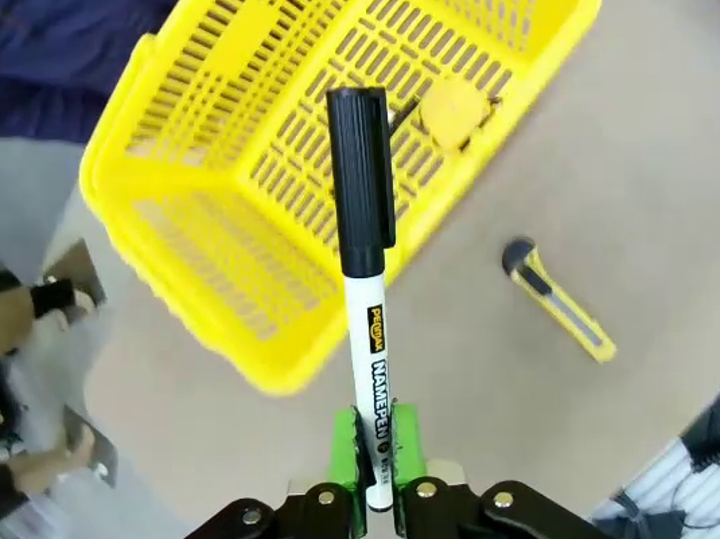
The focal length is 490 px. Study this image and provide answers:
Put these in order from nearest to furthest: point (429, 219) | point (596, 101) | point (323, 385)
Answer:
point (429, 219) → point (596, 101) → point (323, 385)

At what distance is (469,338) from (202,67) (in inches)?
13.86

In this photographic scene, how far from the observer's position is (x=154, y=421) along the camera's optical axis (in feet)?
2.04

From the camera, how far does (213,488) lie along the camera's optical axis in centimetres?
60.7

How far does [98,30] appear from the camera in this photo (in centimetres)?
41.8

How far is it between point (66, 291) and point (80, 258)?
155mm

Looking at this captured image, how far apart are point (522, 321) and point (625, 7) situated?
13.10 inches

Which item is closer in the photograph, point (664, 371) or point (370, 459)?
point (370, 459)

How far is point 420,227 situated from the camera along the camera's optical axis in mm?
285

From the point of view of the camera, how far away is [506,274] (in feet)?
1.48

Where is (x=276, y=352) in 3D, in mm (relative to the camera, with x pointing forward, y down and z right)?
(352, 61, -61)

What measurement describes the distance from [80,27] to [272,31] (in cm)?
20.6

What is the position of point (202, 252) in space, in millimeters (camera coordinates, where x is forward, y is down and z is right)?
(391, -15, -131)

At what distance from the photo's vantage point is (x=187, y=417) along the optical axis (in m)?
0.60

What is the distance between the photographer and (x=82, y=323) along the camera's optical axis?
1853 millimetres

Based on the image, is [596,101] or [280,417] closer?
[596,101]

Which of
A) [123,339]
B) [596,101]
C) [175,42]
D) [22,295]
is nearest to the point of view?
[175,42]

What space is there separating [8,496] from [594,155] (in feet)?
6.70

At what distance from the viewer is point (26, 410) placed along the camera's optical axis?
6.967ft

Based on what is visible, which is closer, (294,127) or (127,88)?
(127,88)

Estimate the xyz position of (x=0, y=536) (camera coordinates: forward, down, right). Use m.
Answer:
(2.561, 2.016, -2.727)

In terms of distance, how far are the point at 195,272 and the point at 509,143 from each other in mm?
303

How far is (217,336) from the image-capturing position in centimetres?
33.5
